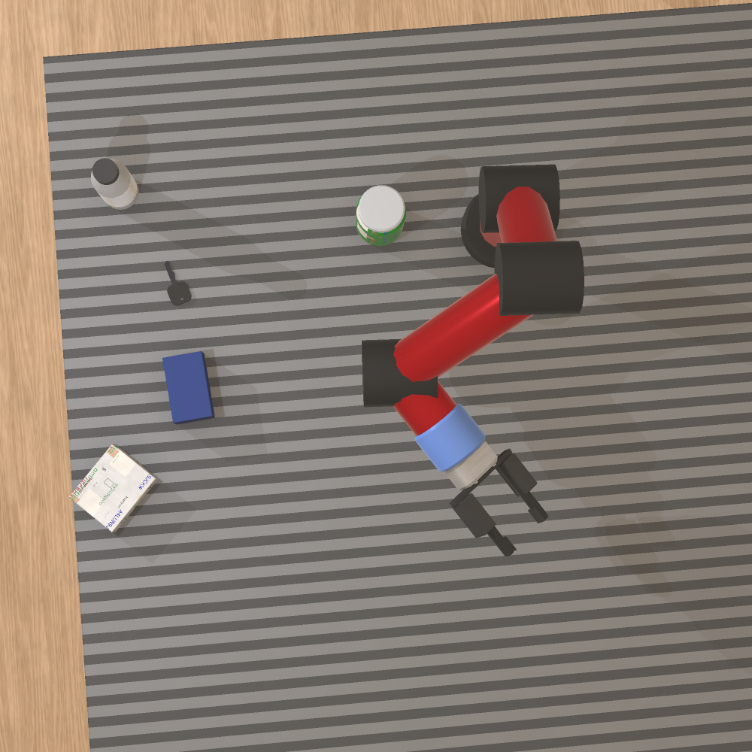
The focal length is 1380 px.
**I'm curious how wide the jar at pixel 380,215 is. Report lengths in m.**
Approx. 0.06m

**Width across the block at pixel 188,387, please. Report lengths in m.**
Approx. 0.05m

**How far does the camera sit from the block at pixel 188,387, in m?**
Approx. 1.71m

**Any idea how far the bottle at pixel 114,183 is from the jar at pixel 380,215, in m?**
Approx. 0.32m

